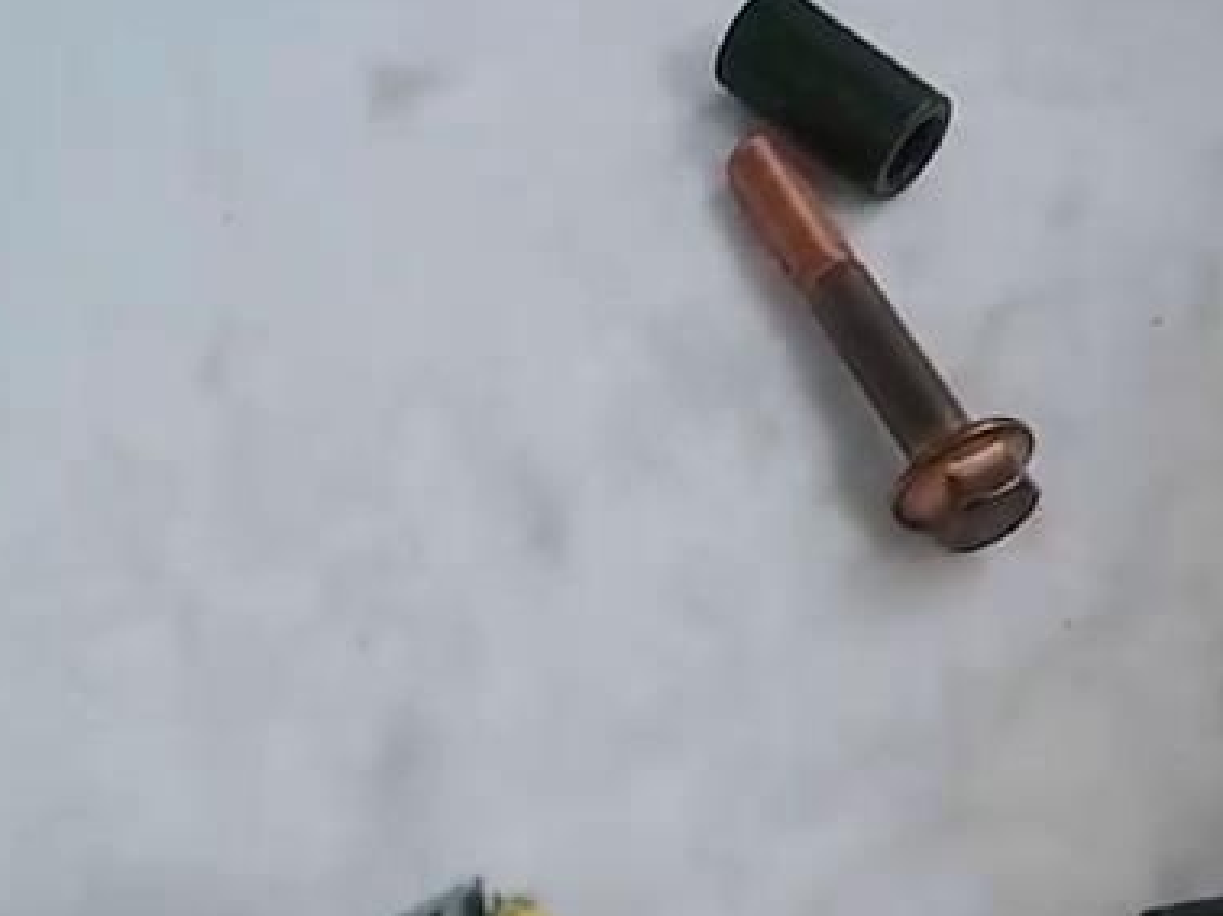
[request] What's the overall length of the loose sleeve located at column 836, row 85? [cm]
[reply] ~4.1 cm
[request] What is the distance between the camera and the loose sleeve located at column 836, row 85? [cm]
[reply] ~23.9 cm
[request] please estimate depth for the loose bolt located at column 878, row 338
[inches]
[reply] ~8.7 in
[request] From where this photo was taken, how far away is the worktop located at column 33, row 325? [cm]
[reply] ~23.5 cm
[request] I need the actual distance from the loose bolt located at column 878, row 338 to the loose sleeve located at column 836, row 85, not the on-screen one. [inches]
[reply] ~1.9 in
